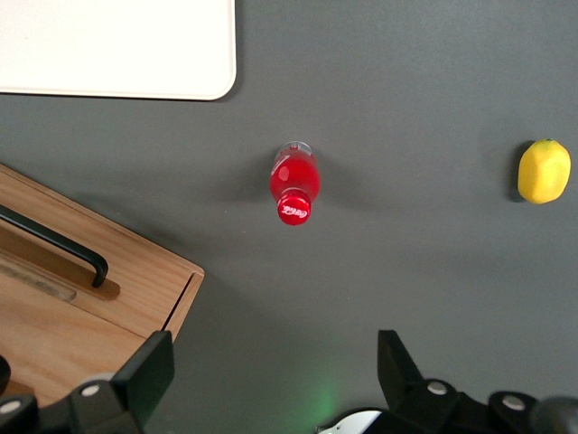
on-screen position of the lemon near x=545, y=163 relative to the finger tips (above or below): above
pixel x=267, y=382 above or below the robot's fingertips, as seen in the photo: below
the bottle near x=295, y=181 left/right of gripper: right
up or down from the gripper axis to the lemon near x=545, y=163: up
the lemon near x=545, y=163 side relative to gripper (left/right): right
